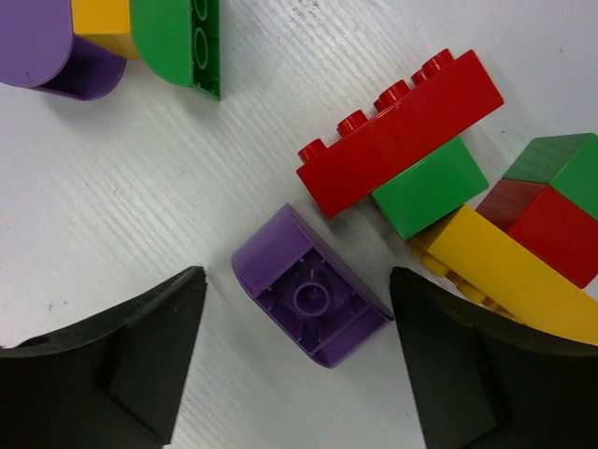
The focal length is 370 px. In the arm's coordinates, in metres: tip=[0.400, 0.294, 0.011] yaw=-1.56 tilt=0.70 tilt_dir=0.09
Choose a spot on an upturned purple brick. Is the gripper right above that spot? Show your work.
Upturned purple brick: at (313, 291)
Spot straight below the gripper: (295, 274)
Offset right in the picture: about 0.008 m
Offset up in the picture: about -0.002 m
Picture right, in the arm's axes = (cos(yaw), sin(yaw)) = (cos(-1.56), sin(-1.56)) = (0.011, -1.000)
Picture up, in the arm's axes = (-sin(yaw), cos(yaw)) = (1.000, 0.011)
Move = offset right * picture right + offset up * picture up = 0.008 * (0.011, -1.000) + (-0.002) * (1.000, 0.011) = (-0.002, -0.008) m
New position = tip + move = (0.400, 0.294) + (-0.002, -0.008) = (0.398, 0.286) m
Distance to move = sqrt((-0.002)^2 + (-0.008)^2) = 0.008 m
Lined up (within 0.02 m)? 0.008 < 0.02, so yes
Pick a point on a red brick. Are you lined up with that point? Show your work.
Red brick: at (402, 131)
Spot straight below the gripper: (295, 274)
Offset right in the picture: about 0.035 m
Offset up in the picture: about 0.054 m
Picture right, in the arm's axes = (cos(yaw), sin(yaw)) = (cos(-1.56), sin(-1.56)) = (0.011, -1.000)
Picture up, in the arm's axes = (-sin(yaw), cos(yaw)) = (1.000, 0.011)
Move = offset right * picture right + offset up * picture up = 0.035 * (0.011, -1.000) + 0.054 * (1.000, 0.011) = (0.054, -0.034) m
New position = tip + move = (0.400, 0.294) + (0.054, -0.034) = (0.454, 0.260) m
Distance to move = sqrt(0.054^2 + (-0.034)^2) = 0.064 m
Lined up (within 0.02 m)? 0.064 >= 0.02, so no
